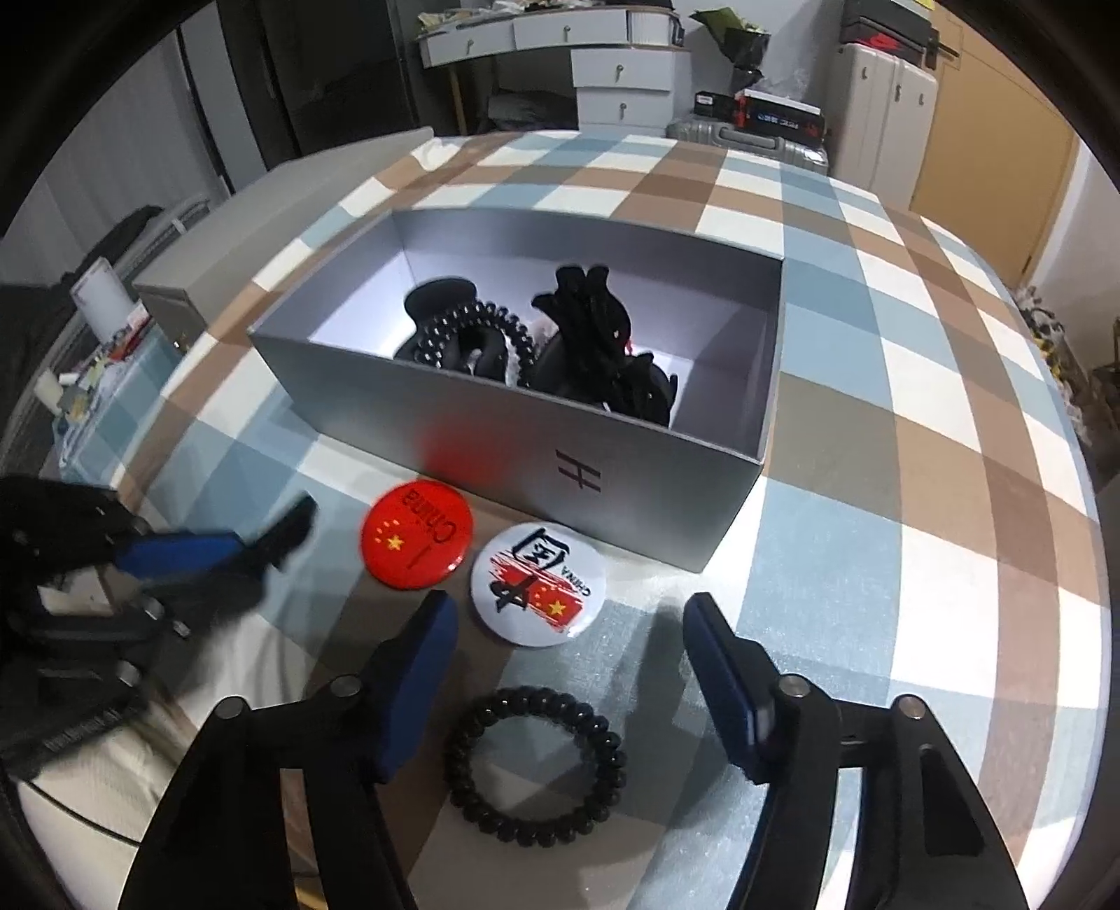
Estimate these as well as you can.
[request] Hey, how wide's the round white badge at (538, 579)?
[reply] Roughly 4.2 centimeters.
